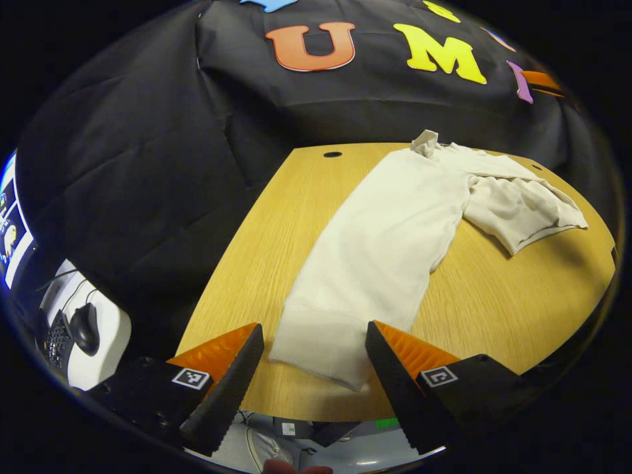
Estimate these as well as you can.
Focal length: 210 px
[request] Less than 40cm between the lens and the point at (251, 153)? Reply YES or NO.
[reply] NO
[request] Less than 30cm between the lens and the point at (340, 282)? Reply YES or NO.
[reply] YES
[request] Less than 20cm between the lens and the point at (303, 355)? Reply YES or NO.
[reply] YES
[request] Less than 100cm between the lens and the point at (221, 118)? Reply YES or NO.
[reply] YES
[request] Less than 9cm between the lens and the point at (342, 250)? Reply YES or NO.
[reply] NO
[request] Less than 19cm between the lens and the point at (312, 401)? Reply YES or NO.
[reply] YES
